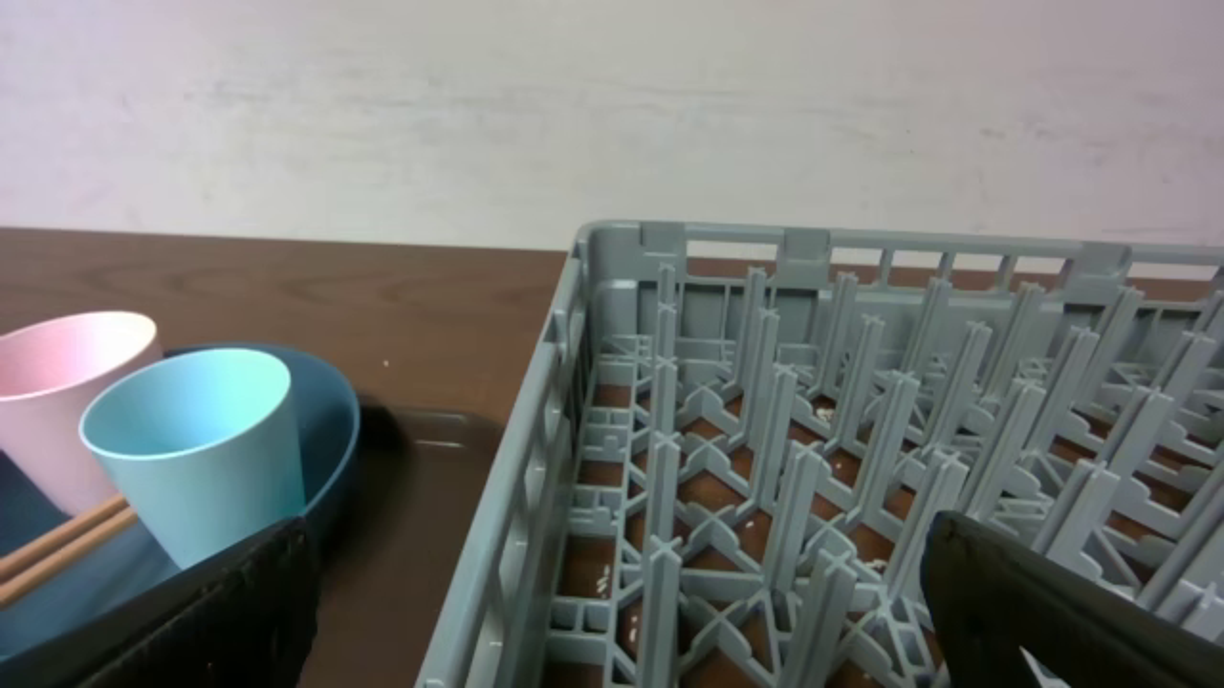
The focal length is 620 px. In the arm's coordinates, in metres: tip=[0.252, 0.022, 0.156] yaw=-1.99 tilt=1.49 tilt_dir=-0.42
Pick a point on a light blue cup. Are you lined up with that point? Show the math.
Light blue cup: at (188, 429)
Going straight down, the gripper lands: below the image
Offset right in the image: about -0.195 m
Offset up in the image: about 0.162 m
Image right, in the arm's axes = (cos(yaw), sin(yaw)) = (cos(-1.99), sin(-1.99)) = (-0.407, -0.913)
Image up, in the arm's axes = (-sin(yaw), cos(yaw)) = (0.913, -0.407)
Move = offset right * image right + offset up * image up = -0.195 * (-0.407, -0.913) + 0.162 * (0.913, -0.407) = (0.227, 0.112) m
Target = tip + move = (0.252, 0.022) + (0.227, 0.112) = (0.479, 0.134) m
Distance to move = sqrt(0.227^2 + 0.112^2) = 0.253 m
Lined up (within 0.02 m)? 0.253 >= 0.02, so no
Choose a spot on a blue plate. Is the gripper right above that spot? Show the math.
Blue plate: at (125, 566)
Going straight down, the gripper lands: below the image
Offset right in the image: about -0.223 m
Offset up in the image: about 0.129 m
Image right, in the arm's axes = (cos(yaw), sin(yaw)) = (cos(-1.99), sin(-1.99)) = (-0.407, -0.913)
Image up, in the arm's axes = (-sin(yaw), cos(yaw)) = (0.913, -0.407)
Move = offset right * image right + offset up * image up = -0.223 * (-0.407, -0.913) + 0.129 * (0.913, -0.407) = (0.209, 0.151) m
Target = tip + move = (0.252, 0.022) + (0.209, 0.151) = (0.461, 0.173) m
Distance to move = sqrt(0.209^2 + 0.151^2) = 0.258 m
Lined up (within 0.02 m)? 0.258 >= 0.02, so no
